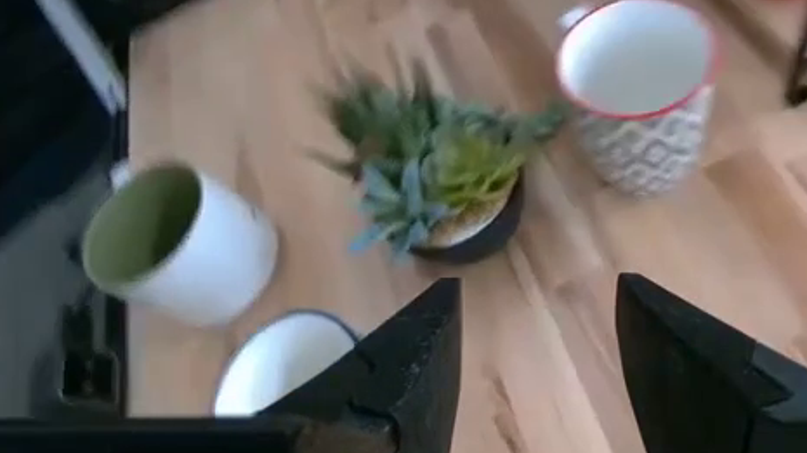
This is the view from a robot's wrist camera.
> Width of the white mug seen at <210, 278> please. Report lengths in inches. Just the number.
4.9
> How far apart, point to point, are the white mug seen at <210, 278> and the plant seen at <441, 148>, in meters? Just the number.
0.182
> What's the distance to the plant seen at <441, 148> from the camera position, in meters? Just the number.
0.343
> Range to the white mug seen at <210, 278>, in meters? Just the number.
0.376
